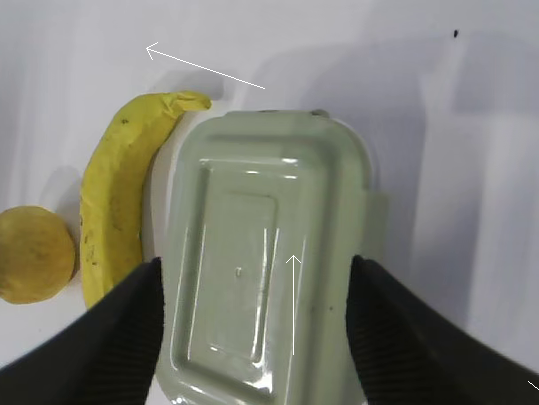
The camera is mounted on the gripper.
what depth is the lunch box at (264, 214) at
The depth is 7.2 inches.

